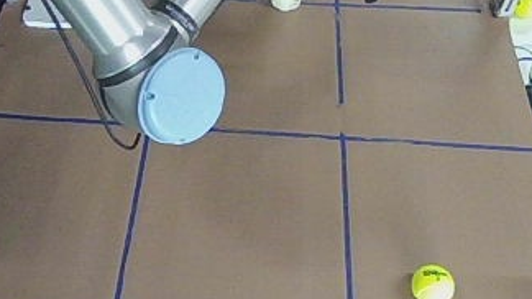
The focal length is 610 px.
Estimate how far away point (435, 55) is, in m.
1.367
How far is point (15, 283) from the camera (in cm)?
105.7
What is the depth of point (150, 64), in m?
0.691
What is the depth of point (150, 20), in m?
0.708
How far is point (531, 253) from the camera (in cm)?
108.8
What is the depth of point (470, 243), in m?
1.101
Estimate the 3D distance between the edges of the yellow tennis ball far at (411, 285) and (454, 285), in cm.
6.8
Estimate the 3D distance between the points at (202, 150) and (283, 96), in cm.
22.1
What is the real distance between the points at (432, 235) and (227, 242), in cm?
37.7
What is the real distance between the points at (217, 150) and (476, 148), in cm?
52.3
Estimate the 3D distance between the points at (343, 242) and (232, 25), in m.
0.600
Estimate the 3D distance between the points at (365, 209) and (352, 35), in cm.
45.7
